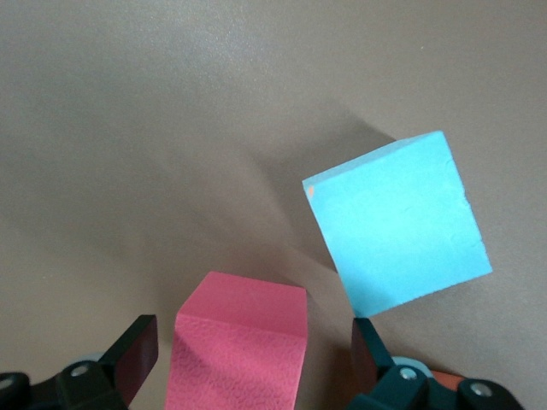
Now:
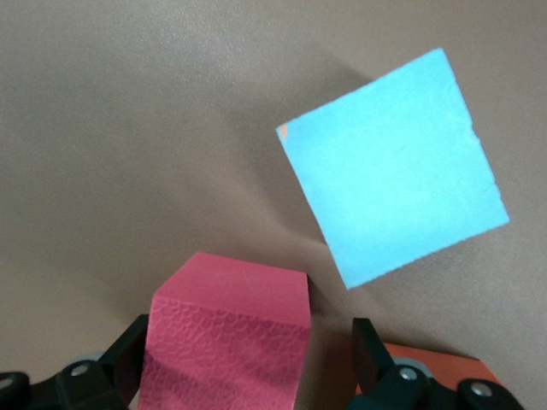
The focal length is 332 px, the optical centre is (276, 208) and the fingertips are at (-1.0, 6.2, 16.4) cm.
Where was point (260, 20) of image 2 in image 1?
[288, 77]
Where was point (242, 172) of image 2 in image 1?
[266, 207]
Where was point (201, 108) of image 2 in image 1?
[232, 150]
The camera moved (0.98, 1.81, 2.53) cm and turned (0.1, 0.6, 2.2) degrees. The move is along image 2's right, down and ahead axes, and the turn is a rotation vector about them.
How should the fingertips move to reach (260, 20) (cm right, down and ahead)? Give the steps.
In image 1: (288, 77)
Lens distortion: small
Corrected for the turn = (288, 77) rotated by (-0.1, -0.6, -2.2) degrees = (279, 77)
Shift in y = 77 - 20 = 57 px
Pixels from centre = 77 - 208 = -131 px
Depth = (focal length * move down - pixels from centre * move ahead) / shift = (332 * 1.81 - (-131) * 2.53) / 57 = (600.92 - (-331.43)) / 57 = 932.35 / 57 = 16.4 cm
Right of the camera = (x - centre x) * depth / focal length = (260 - 276) * 16.4 / 332 = -0.8 cm
Down from the camera = (y - centre y) * depth / focal length = (20 - 208) * 16.4 / 332 = -9.3 cm
From the fingertips = (right, down, depth) - fingertips = (-0.8, -9.3, 16.4) - (-1.0, 6.2, 16.4) = (0.2, -15.5, 0.0) cm
Is that point where the fingertips would close? no
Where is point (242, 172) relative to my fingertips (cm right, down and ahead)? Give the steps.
In image 1: (266, 207)
Lens distortion: small
Corrected for the turn = (266, 207) rotated by (-0.1, -0.6, -2.2) degrees = (262, 208)
Shift in y = 208 - 172 = 36 px
Pixels from centre = 208 - 208 = 0 px
Depth = (focal length * move down - pixels from centre * move ahead) / shift = (332 * 1.81 - 0 * 2.53) / 36 = (600.92 - 0) / 36 = 600.92 / 36 = 16.7 cm
Right of the camera = (x - centre x) * depth / focal length = (242 - 276) * 16.7 / 332 = -1.7 cm
Down from the camera = (y - centre y) * depth / focal length = (172 - 208) * 16.7 / 332 = -1.8 cm
From the fingertips = (right, down, depth) - fingertips = (-1.7, -1.8, 16.7) - (-1.0, 6.2, 16.4) = (-0.7, -8.0, 0.3) cm
Is that point where the fingertips would close? no
